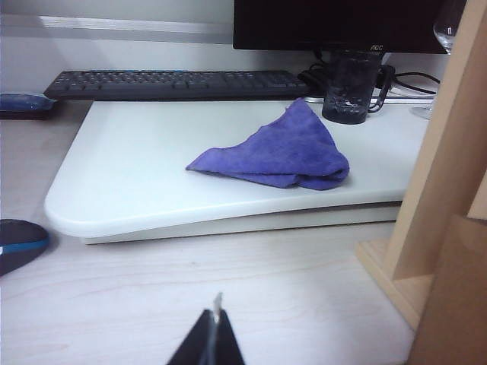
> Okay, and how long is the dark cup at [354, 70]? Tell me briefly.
Estimated 10.5 cm.
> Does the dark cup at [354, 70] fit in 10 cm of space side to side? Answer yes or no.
yes
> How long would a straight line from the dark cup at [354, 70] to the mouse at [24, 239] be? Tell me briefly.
I'd say 46.2 cm.
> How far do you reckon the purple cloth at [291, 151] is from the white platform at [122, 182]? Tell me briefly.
approx 17.7 cm
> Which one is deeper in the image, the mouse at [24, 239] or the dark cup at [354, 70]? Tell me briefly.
the dark cup
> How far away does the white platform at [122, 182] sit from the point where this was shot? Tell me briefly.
The camera is 35.4 cm from the white platform at [122, 182].
